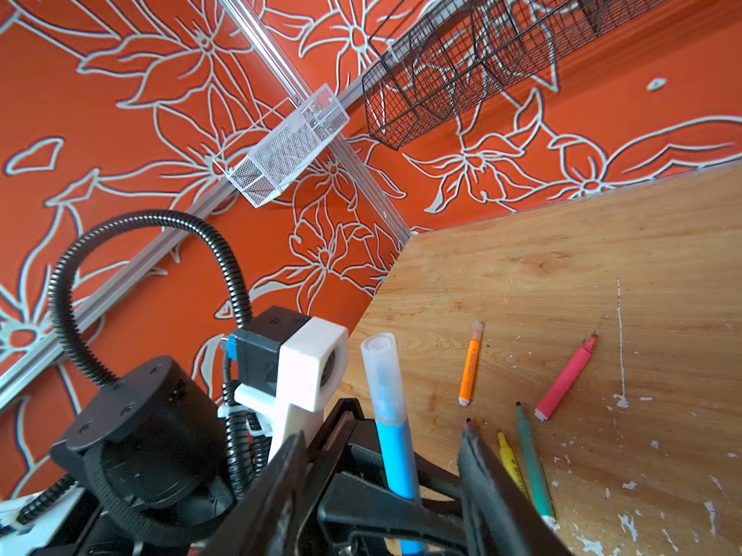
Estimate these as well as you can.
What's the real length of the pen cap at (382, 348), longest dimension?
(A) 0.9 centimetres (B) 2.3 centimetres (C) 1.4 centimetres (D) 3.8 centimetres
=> D
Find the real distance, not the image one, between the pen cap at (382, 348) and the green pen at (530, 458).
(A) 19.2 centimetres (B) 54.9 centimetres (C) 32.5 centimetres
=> C
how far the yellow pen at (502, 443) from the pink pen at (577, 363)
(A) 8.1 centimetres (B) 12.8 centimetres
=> B
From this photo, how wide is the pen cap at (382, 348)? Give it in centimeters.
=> 1.3 centimetres
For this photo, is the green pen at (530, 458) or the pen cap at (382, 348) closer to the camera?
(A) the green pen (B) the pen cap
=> B
